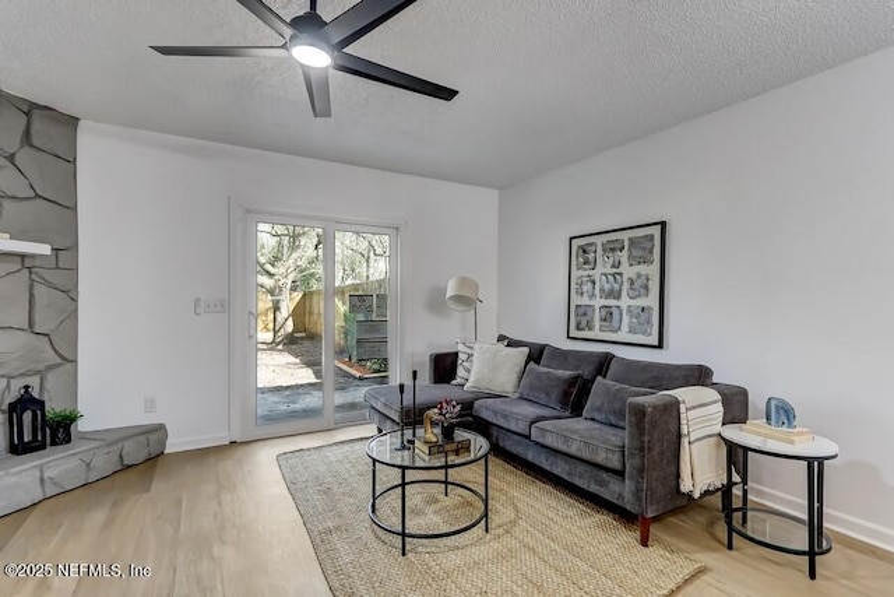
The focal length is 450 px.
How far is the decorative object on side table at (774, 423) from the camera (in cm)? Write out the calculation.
Opposite edges: (748, 420), (811, 439)
True span ≈ 32.2 cm
Span in pixels = √((811 - 748)² + (439 - 420)²) = 66 px
Distance from the camera = focal length × true span / span in pixels = 450 × 32.2 / 66 = 219.5 cm
